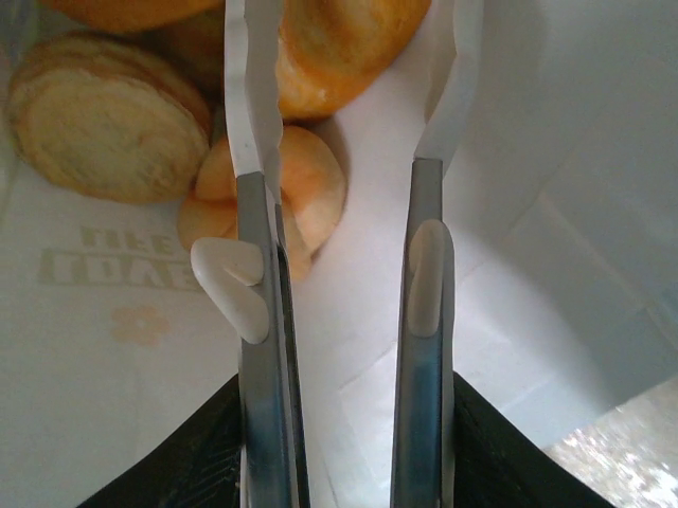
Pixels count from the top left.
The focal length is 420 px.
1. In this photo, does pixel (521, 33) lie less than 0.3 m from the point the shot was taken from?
yes
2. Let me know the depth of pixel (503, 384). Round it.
0.14 m
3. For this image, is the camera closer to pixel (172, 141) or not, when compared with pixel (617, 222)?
no
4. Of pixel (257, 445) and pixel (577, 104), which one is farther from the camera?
pixel (577, 104)
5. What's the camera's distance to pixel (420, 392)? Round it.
0.08 m
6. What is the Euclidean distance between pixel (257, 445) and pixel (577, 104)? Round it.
0.13 m
